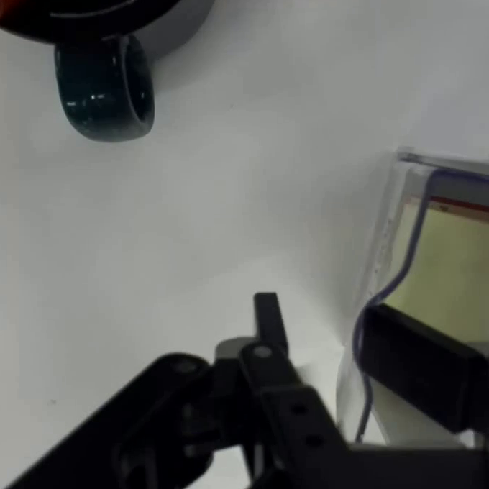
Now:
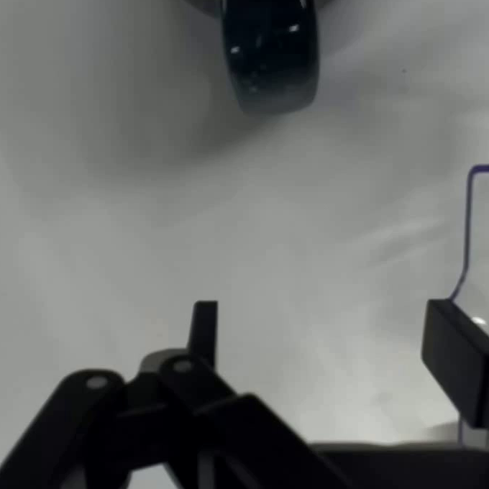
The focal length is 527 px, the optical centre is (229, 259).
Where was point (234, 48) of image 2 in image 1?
[70, 102]
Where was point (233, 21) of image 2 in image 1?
[65, 85]
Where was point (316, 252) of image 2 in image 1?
[166, 241]
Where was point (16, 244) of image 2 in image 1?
out of view
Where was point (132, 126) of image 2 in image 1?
[19, 134]
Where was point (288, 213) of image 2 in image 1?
[145, 210]
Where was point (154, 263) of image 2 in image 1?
[38, 245]
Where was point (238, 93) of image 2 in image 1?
[77, 132]
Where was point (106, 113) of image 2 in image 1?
out of view
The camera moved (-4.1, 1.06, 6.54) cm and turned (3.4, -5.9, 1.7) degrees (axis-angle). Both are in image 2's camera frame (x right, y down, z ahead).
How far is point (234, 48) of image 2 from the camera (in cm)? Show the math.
In image 1: (70, 102)
Lens distortion: small
Corrected for the turn = (70, 102) rotated by (-3.4, 5.9, -1.7) degrees = (126, 143)
Shift in x = 126 - 234 = -108 px
Pixels from centre = 126 - 229 = -103 px
Depth = (focal length * move right - pixels from centre * move ahead) / shift = (527 * (-4.1) - (-103) * 6.54) / (-108) = (-2160.7 - (-673.62)) / (-108) = -1487.08 / (-108) = 13.8 cm
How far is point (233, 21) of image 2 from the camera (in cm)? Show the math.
In image 1: (65, 85)
Lens distortion: small
Corrected for the turn = (65, 85) rotated by (-3.4, 5.9, -1.7) degrees = (121, 127)
Shift in x = 121 - 233 = -112 px
Pixels from centre = 121 - 229 = -108 px
Depth = (focal length * move right - pixels from centre * move ahead) / shift = (527 * (-4.1) - (-108) * 6.54) / (-112) = (-2160.7 - (-706.32)) / (-112) = -1454.38 / (-112) = 13.0 cm
